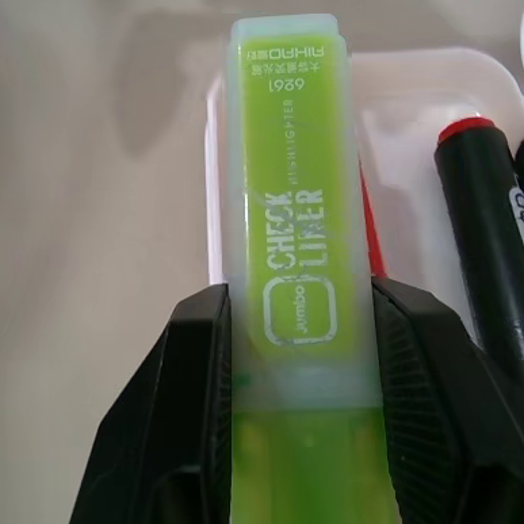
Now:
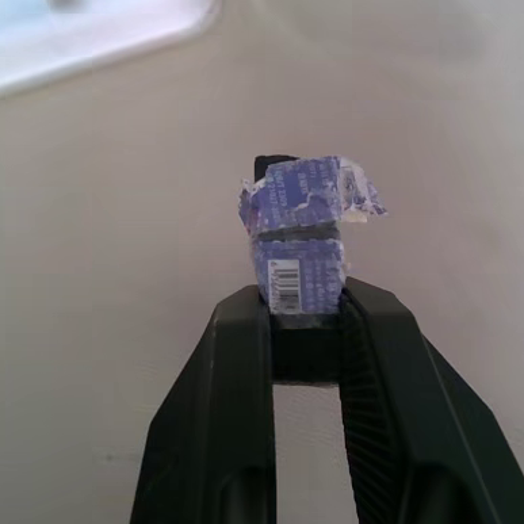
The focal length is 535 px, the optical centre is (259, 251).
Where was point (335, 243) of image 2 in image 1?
moved
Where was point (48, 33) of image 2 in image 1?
out of view
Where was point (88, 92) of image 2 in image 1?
out of view
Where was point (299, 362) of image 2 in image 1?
on the gripper
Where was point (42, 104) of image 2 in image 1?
out of view
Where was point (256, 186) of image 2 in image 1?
moved
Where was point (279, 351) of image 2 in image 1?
on the gripper
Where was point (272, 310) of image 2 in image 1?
on the gripper
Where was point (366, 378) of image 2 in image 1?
on the gripper
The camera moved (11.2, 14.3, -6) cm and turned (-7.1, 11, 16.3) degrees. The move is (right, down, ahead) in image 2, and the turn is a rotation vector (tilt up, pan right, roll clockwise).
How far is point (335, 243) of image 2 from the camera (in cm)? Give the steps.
Same point in image 1: it moved, so can't triangulate
Estimated depth ≈ 8.7 cm
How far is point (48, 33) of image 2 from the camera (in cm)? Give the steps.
Same point in image 1: out of view, so can't triangulate
Estimated depth ≈ 15.7 cm
